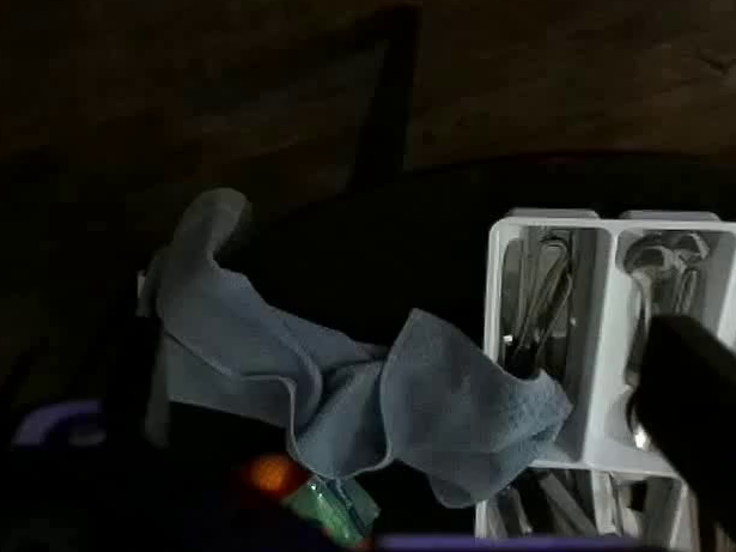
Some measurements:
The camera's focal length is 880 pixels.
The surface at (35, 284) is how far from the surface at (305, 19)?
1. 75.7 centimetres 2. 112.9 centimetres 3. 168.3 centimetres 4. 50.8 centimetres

1

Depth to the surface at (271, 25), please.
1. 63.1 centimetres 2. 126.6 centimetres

2

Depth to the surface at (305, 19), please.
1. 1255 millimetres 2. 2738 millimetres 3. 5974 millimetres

1

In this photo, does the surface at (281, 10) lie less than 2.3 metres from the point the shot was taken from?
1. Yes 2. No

1

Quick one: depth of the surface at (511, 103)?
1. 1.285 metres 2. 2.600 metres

1

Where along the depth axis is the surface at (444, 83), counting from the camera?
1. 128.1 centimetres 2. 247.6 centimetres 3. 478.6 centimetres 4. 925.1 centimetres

1

